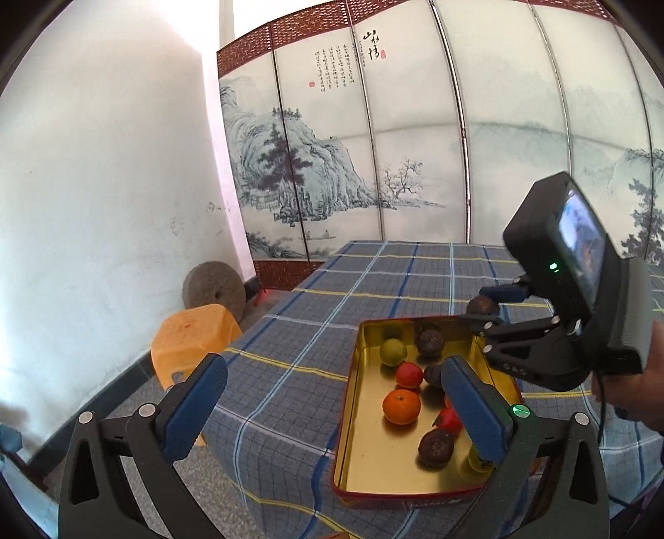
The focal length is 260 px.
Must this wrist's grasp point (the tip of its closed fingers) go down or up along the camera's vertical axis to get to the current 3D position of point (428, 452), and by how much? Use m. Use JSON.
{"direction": "down", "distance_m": 0.124}

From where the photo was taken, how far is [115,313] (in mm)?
1009

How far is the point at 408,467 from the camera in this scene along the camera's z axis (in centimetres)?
19.0

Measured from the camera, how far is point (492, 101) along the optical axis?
673 mm

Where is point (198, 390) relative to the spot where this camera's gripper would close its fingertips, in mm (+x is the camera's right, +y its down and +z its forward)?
(-50, 7, -50)

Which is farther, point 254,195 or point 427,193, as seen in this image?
point 254,195

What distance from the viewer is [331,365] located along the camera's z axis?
345mm

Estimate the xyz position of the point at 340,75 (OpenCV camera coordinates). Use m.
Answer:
(0.042, -1.084, 1.024)

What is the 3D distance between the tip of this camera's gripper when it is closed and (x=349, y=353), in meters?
0.244

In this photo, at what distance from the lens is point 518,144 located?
70.7cm

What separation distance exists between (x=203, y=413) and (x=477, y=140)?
1123 mm

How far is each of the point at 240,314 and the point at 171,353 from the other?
101.9 centimetres

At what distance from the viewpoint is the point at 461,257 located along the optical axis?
615 millimetres

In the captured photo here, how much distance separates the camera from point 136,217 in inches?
42.74

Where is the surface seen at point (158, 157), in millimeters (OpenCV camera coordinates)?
(-1042, -737, 1127)

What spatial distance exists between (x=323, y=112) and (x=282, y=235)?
823 mm

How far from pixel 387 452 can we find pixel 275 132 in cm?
158.0

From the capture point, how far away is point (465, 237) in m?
1.002

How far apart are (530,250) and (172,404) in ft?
0.531

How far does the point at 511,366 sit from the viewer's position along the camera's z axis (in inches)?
5.18

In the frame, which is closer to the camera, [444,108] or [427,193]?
[444,108]

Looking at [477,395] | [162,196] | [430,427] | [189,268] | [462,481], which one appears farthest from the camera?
[189,268]

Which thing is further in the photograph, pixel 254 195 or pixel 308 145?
pixel 254 195

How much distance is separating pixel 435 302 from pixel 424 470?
1.040ft

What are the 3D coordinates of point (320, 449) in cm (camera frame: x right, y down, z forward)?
(-1.3, 17.7, 22.6)

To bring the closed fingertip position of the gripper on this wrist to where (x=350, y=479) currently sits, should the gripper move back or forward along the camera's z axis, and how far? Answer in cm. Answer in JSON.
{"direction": "forward", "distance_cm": 5.9}

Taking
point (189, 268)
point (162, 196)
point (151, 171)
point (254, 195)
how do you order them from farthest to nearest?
point (254, 195) → point (189, 268) → point (162, 196) → point (151, 171)
